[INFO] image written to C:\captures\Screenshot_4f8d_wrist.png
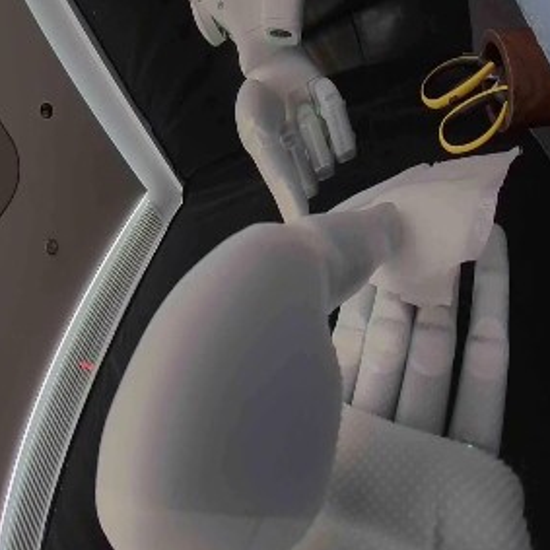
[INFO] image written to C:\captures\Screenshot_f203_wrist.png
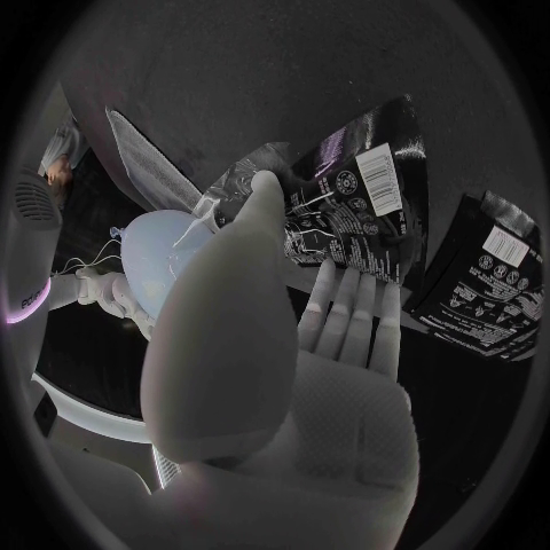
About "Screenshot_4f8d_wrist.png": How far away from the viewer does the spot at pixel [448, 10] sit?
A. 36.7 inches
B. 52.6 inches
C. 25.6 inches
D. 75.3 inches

C

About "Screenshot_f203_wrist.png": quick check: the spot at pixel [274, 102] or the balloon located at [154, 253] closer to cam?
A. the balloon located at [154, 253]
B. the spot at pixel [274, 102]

B

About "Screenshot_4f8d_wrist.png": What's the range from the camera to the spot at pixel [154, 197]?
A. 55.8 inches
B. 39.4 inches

A

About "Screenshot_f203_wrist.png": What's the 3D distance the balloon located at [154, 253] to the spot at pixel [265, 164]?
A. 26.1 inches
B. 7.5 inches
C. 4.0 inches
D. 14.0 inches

B

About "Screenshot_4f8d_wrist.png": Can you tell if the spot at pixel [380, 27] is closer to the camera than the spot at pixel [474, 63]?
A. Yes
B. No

B

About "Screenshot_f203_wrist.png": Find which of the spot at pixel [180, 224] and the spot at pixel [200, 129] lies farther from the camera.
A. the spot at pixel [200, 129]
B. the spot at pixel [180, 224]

B

